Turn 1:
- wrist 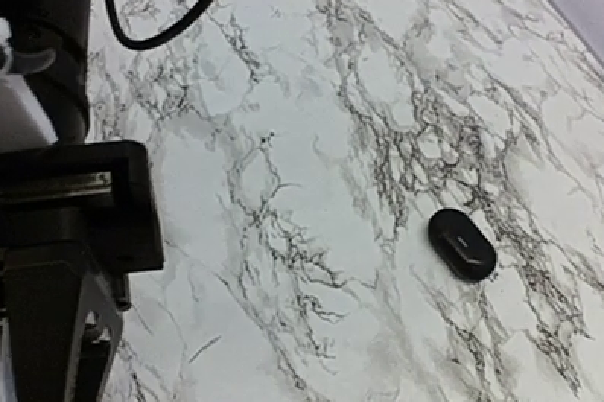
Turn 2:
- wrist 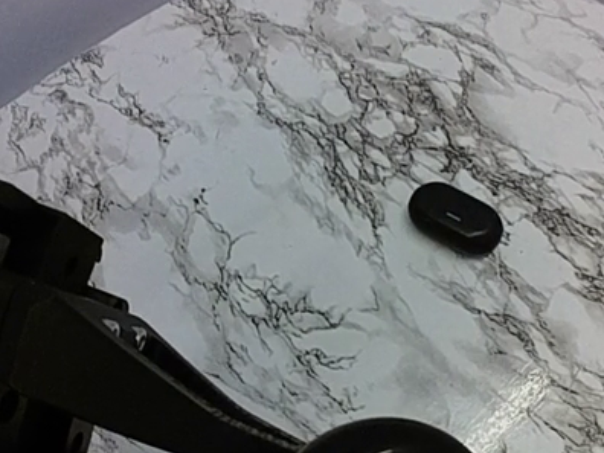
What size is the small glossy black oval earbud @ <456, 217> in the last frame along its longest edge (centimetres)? 6.7
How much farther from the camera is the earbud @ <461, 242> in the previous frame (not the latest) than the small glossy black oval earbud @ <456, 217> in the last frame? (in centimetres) 6.0
